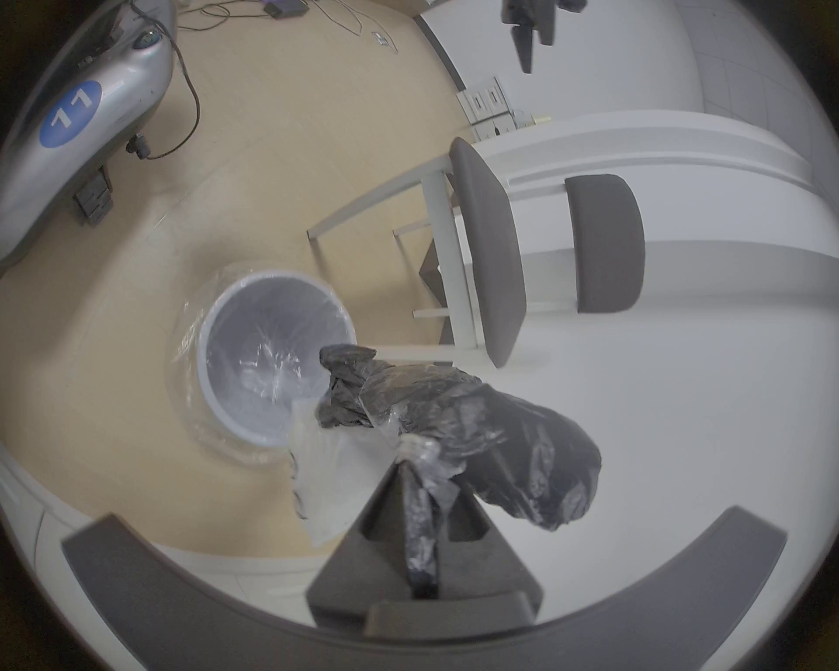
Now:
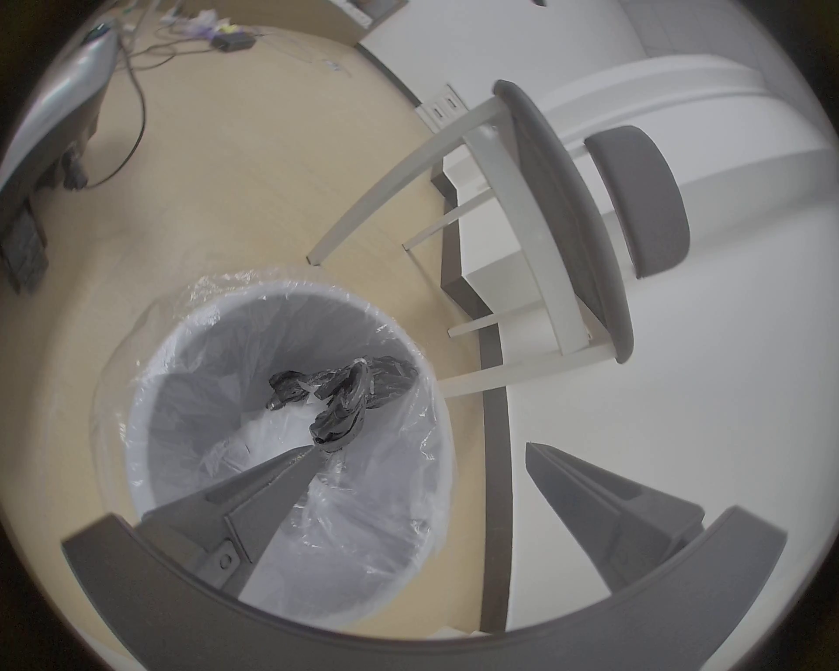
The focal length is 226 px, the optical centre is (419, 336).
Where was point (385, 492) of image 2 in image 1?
[310, 393]
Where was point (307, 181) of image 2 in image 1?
[323, 165]
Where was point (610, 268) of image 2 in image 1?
[490, 298]
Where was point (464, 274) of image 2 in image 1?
[439, 267]
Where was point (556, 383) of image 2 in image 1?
[491, 379]
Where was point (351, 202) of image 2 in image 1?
[356, 187]
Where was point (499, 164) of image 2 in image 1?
[440, 207]
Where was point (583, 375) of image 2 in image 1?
[514, 380]
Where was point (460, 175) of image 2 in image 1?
hidden
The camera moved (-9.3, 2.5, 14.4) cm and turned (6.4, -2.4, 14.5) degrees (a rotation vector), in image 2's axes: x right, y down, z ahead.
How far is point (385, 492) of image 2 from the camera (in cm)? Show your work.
In image 1: (310, 393)
Lens distortion: too large to triangulate
Estimated depth ≈ 17.2 cm
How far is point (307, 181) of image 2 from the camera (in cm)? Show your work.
In image 1: (323, 165)
Lens distortion: too large to triangulate
Estimated depth ≈ 46.2 cm
